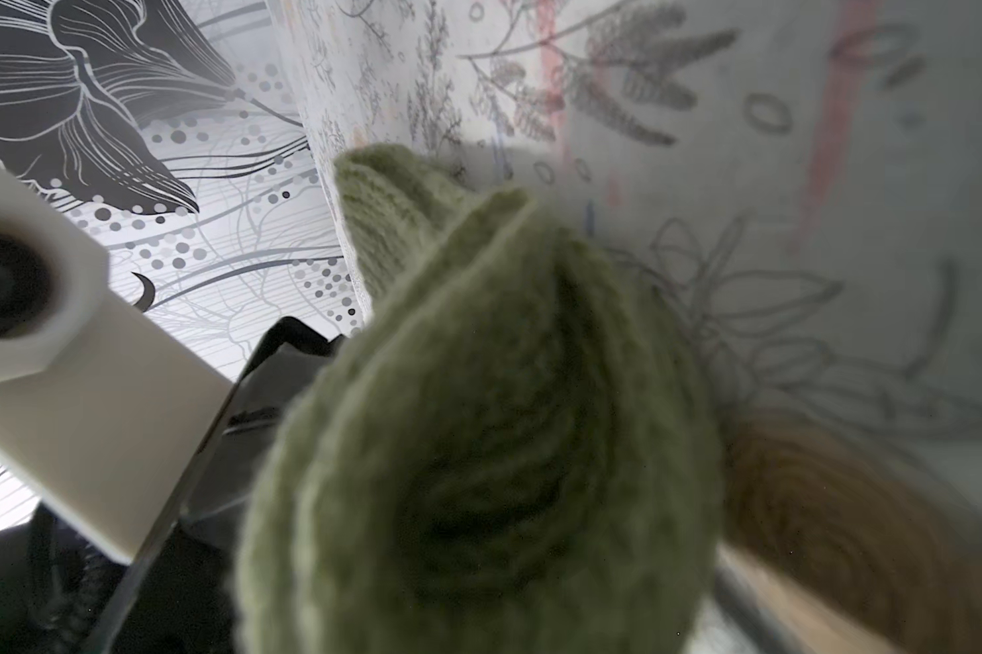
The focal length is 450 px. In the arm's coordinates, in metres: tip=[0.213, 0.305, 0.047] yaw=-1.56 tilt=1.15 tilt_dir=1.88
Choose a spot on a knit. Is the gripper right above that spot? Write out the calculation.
Knit: pixel (378, 592)
Going straight down, the gripper lands at: (616, 488)
Error right in the image ≈ 0.007 m, ignoring height (the point only appears left of the landing spot because of the viewpoint)
Error up in the image ≈ 0.031 m, ignoring height (the point only appears below the landing spot because of the viewpoint)
Image right, in the arm's axes = (cos(yaw), sin(yaw)) = (cos(-1.56), sin(-1.56)) = (0.011, -1.000)
Image up, in the arm's axes = (-sin(yaw), cos(yaw)) = (1.000, 0.011)
Move = error right * image right + error up * image up = 0.007 * (0.011, -1.000) + 0.031 * (1.000, 0.011) = (0.031, -0.007) m
Goal = tip + move = (0.213, 0.305) + (0.031, -0.007) = (0.244, 0.298) m
Distance to move = sqrt(0.031^2 + (-0.007)^2) = 0.032 m
Lined up (within 0.02 m)? 0.032 >= 0.02, so no
